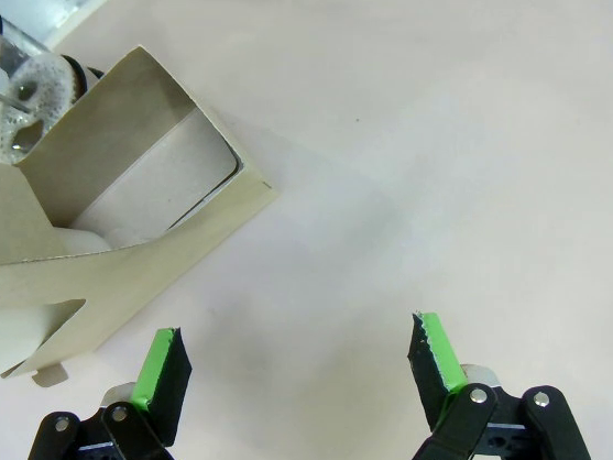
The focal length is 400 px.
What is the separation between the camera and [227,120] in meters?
0.251

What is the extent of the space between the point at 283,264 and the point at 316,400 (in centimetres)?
8.7

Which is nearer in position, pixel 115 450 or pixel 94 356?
pixel 115 450

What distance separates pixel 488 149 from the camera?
0.760 ft

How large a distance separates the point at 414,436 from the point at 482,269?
0.113 meters

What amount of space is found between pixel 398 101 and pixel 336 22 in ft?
0.237

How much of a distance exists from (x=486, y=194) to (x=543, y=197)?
0.041m

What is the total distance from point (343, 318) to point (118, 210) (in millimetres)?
167

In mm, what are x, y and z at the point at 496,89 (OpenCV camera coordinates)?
(127, -92, 233)

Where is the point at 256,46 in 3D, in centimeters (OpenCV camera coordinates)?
(-3.3, -12.6, 25.3)

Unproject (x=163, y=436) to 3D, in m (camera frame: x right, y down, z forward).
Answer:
(-0.040, 0.059, 0.097)

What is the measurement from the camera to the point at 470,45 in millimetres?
237

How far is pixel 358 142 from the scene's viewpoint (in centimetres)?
24.1

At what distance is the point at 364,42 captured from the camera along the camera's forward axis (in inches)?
9.65

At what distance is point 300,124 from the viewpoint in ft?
0.806

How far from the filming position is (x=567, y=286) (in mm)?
219

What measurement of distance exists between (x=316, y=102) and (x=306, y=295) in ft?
0.395

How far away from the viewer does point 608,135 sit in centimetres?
22.2

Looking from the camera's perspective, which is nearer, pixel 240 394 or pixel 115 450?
pixel 115 450

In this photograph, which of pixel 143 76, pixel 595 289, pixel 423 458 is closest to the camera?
pixel 423 458

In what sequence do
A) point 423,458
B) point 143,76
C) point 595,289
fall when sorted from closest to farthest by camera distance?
point 423,458, point 143,76, point 595,289

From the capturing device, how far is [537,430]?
7.5cm
